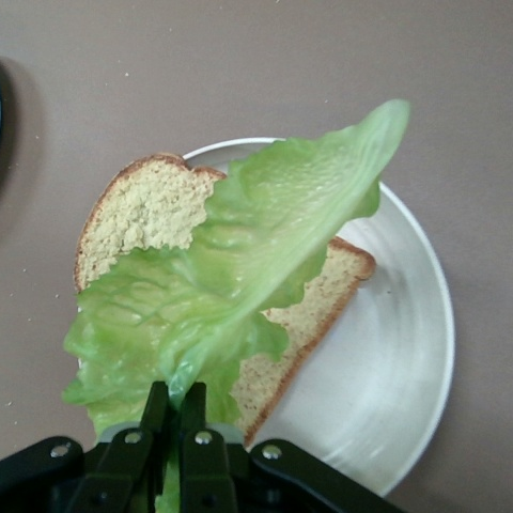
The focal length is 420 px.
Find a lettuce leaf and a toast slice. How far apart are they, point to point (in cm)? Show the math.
Lettuce leaf: pixel (173, 315), depth ≈ 15.4 cm
Toast slice: pixel (152, 205), depth ≈ 22.6 cm
Difference across the image ≈ 5.3 cm
Depth difference = 22.6 - 15.4 = 7.2 cm
Distance = √(difference across the image² + depth difference²) = √(5.3² + 7.2²) = 8.9 cm
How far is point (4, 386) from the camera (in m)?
0.301
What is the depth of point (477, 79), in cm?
20.9
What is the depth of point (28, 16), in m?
0.357
